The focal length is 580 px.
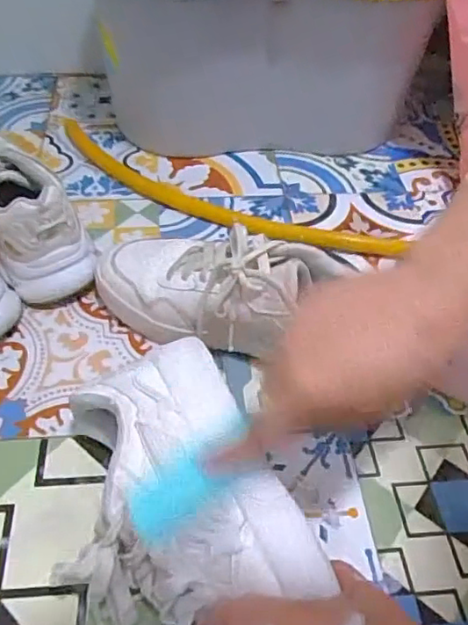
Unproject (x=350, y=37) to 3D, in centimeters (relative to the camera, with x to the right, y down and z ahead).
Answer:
(13.2, -31.1, 63.8)

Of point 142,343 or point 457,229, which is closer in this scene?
point 457,229

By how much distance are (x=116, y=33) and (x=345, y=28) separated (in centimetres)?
25.3

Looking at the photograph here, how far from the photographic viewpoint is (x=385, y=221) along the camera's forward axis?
0.66 metres

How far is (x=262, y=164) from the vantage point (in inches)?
27.83

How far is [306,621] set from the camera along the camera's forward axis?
288 millimetres

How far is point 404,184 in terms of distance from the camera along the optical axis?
707 mm

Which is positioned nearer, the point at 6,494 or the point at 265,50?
the point at 6,494

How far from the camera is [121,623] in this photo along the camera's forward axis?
0.39 metres

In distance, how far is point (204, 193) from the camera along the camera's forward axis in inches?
26.50

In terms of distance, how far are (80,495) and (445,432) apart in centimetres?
29.6

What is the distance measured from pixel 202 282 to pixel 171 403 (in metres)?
0.12

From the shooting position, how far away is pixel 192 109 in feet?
2.39

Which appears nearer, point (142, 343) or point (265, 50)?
point (142, 343)

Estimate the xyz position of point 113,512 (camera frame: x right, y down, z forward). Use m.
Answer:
(-0.076, 0.126, 0.373)

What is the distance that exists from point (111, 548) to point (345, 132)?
0.63 metres

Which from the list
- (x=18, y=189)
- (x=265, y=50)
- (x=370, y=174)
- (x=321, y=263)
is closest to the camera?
(x=321, y=263)

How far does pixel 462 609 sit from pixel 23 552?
30.2cm

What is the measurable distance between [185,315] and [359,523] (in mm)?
210

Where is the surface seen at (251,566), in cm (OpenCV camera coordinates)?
(0.9, 13.4, 31.8)

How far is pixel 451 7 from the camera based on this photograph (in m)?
0.56

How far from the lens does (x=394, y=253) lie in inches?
24.13

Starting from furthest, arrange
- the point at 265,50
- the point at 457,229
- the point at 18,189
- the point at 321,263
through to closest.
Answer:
the point at 265,50 > the point at 18,189 > the point at 321,263 > the point at 457,229
